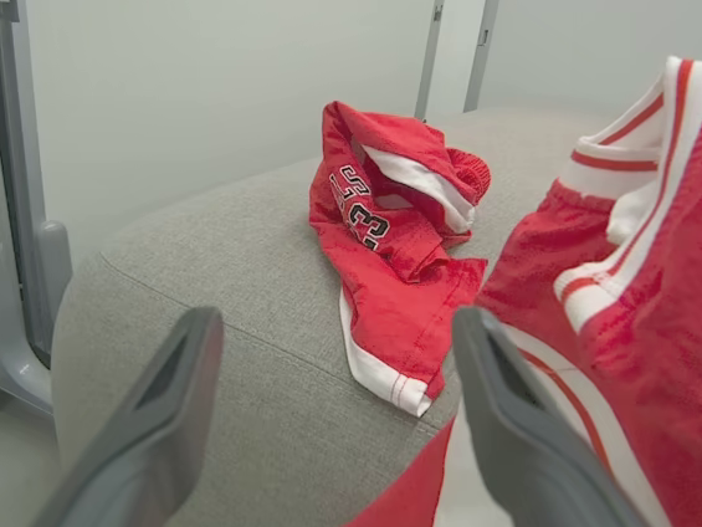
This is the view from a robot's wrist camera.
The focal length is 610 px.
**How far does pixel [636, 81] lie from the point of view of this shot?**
Approx. 47.1in

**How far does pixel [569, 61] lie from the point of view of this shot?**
Approx. 49.8in

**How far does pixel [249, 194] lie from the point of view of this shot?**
Approx. 22.0in

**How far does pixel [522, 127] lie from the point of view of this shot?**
Approx. 34.5in

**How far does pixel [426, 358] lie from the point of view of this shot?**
Approx. 13.4in

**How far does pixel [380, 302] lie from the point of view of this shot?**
Approx. 14.3in

